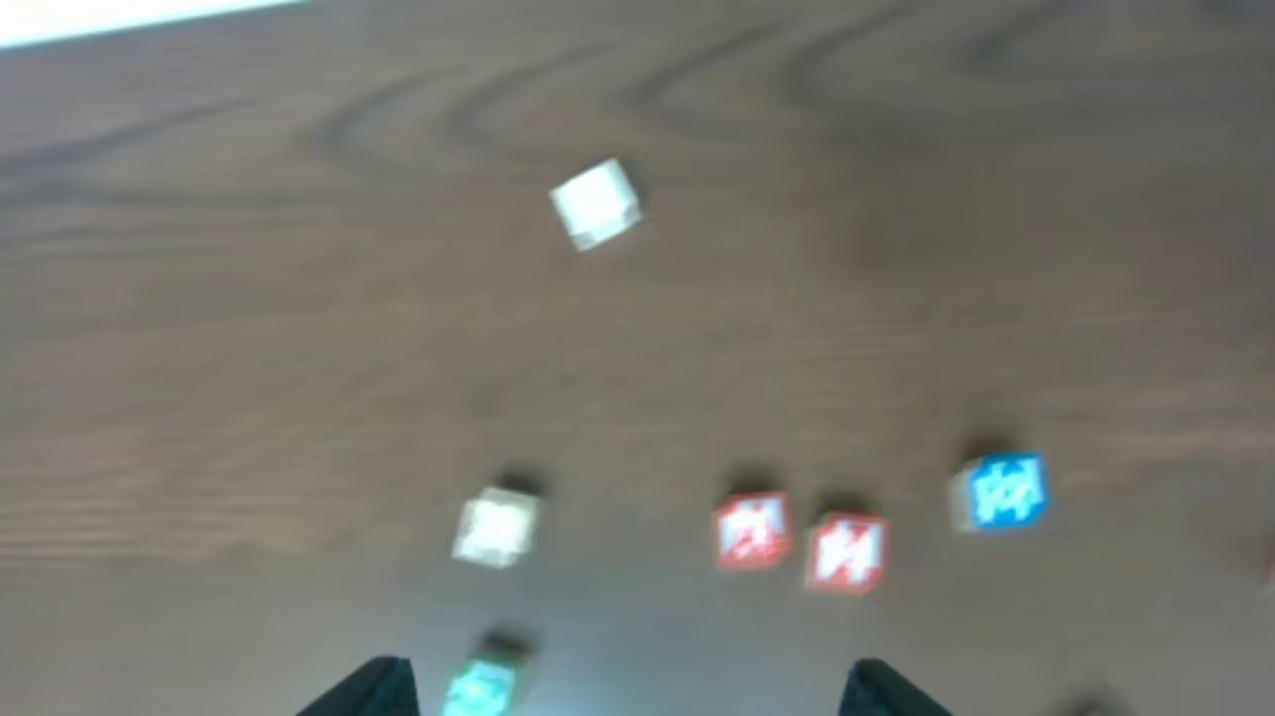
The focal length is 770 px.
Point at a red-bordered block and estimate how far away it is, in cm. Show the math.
Position in the image: (752, 533)
Edges: (749, 496), (756, 569)
Size in pixels = √((756 − 749)² + (569 − 496)²) = 73 px
Physical size ≈ 3.7 cm
Distance from the camera = focal length × physical size / size in pixels = 770 × 3.7 / 73 = 39.0 cm
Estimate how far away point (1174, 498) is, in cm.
39.8
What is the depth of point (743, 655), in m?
0.412
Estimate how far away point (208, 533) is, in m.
0.455
